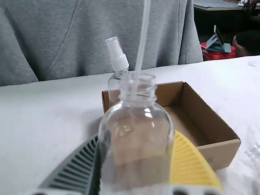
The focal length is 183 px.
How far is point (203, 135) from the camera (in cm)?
30.3
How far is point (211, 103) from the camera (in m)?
0.375
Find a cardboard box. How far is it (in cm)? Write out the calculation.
Position in the image: (203, 126)
Edges: (160, 84), (232, 159)
Apparent size = √((232 − 160)² + (159 − 84)²) = 104 px
Actual size ≈ 16.4 cm
Distance from the camera = focal length × actual size ÷ apparent size = 183 × 16.4 ÷ 104 = 28.9 cm
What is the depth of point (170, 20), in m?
0.461
